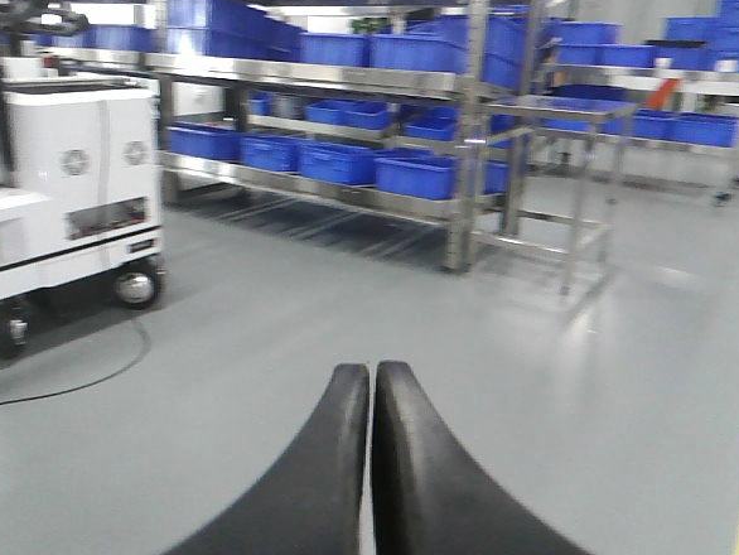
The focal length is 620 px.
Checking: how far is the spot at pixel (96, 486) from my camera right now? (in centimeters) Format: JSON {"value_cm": 152.6}
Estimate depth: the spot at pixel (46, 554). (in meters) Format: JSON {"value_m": 1.333}
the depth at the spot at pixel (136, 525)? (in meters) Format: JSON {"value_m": 1.413}
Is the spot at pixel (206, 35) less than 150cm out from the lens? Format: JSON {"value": false}
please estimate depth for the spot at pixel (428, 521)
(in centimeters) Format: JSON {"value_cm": 6.8}
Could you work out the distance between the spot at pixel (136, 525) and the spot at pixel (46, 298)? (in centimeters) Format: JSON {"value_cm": 128.2}
